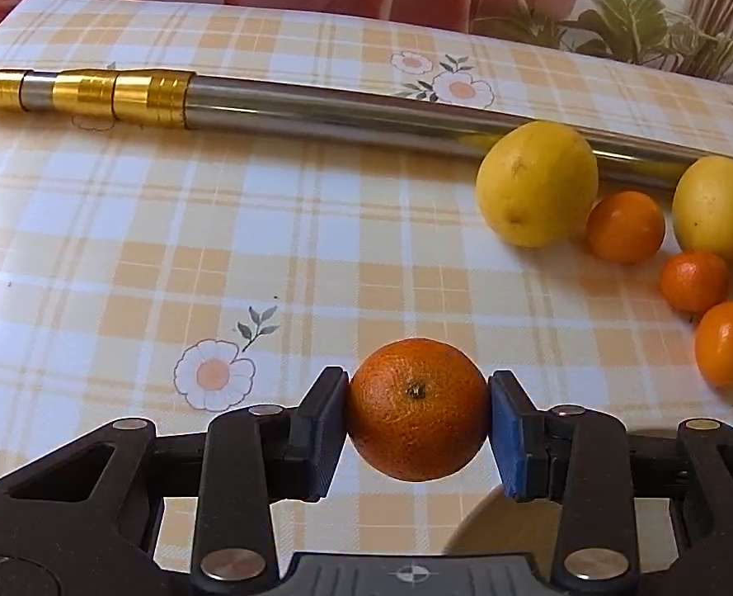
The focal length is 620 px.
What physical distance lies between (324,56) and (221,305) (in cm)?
19.2

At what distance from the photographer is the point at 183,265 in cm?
25.9

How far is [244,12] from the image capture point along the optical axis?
394 mm

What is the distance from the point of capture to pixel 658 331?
268mm

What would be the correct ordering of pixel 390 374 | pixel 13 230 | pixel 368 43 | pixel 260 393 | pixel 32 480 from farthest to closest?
pixel 368 43 → pixel 13 230 → pixel 260 393 → pixel 390 374 → pixel 32 480

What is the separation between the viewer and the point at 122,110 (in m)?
0.29

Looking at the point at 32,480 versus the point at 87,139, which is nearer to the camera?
the point at 32,480

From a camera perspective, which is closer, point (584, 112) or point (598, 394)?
point (598, 394)

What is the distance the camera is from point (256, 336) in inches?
9.60

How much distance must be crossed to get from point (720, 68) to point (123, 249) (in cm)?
73.9

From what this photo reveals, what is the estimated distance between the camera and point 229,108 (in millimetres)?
292

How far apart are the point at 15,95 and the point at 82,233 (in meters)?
0.10

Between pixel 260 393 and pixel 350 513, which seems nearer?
pixel 350 513

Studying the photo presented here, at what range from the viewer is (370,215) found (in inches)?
11.32

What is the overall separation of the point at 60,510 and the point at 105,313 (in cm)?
18.4

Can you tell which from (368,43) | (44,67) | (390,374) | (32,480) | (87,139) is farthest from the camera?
(368,43)

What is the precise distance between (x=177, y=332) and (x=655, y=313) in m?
0.22

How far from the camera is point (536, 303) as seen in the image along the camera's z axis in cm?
27.0

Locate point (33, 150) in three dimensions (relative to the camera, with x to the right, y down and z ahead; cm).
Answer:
(-17.7, -7.3, 28.6)

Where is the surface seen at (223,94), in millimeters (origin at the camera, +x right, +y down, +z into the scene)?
(-72, -99, 290)

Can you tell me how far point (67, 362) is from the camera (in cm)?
22.4

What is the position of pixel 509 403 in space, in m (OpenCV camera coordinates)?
(0.029, 0.022, 0.123)

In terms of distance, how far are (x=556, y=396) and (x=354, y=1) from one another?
584mm
